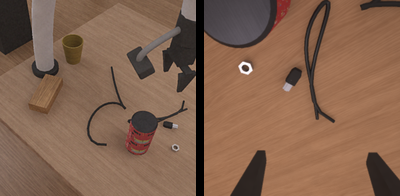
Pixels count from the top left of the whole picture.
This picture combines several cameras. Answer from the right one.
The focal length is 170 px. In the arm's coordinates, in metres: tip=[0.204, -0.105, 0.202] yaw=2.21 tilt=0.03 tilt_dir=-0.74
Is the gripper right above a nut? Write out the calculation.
Nut: at (245, 70)
Going straight down, the gripper lands at: (311, 62)
Error right in the picture ≈ -0.106 m
Error up in the picture ≈ -0.013 m
Picture right, in the arm's axes = (cos(yaw), sin(yaw)) = (cos(2.21), sin(2.21)) = (-0.597, 0.803)
Picture up, in the arm's axes = (-sin(yaw), cos(yaw)) = (-0.803, -0.597)
Move = error right · picture right + error up · picture up = -0.106 · (-0.597, 0.803) + (-0.013) · (-0.803, -0.597) = (0.074, -0.077) m
Goal = tip + move = (0.204, -0.105) + (0.074, -0.077) = (0.278, -0.182) m
Length of the move = √(0.074² + (-0.077)²) = 0.107 m
Lined up (within 0.02 m)? 0.107 ≥ 0.02, so no
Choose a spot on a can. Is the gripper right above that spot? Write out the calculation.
Can: at (237, 3)
Going straight down, the gripper lands at: (311, 62)
Error right in the picture ≈ -0.058 m
Error up in the picture ≈ 0.092 m
Picture right, in the arm's axes = (cos(yaw), sin(yaw)) = (cos(2.21), sin(2.21)) = (-0.597, 0.803)
Picture up, in the arm's axes = (-sin(yaw), cos(yaw)) = (-0.803, -0.597)
Move = error right · picture right + error up · picture up = -0.058 · (-0.597, 0.803) + 0.092 · (-0.803, -0.597) = (-0.039, -0.101) m
Goal = tip + move = (0.204, -0.105) + (-0.039, -0.101) = (0.165, -0.206) m
Length of the move = √((-0.039)² + (-0.101)²) = 0.108 m
Lined up (within 0.02 m)? 0.108 ≥ 0.02, so no
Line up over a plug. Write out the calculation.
Plug: at (292, 78)
Going straight down, the gripper lands at: (311, 62)
Error right in the picture ≈ -0.030 m
Error up in the picture ≈ -0.023 m
Picture right, in the arm's axes = (cos(yaw), sin(yaw)) = (cos(2.21), sin(2.21)) = (-0.597, 0.803)
Picture up, in the arm's axes = (-sin(yaw), cos(yaw)) = (-0.803, -0.597)
Move = error right · picture right + error up · picture up = -0.030 · (-0.597, 0.803) + (-0.023) · (-0.803, -0.597) = (0.036, -0.010) m
Goal = tip + move = (0.204, -0.105) + (0.036, -0.010) = (0.240, -0.115) m
Length of the move = √(0.036² + (-0.010)²) = 0.037 m
Already lined up (within 0.02 m)? 0.037 ≥ 0.02, so no
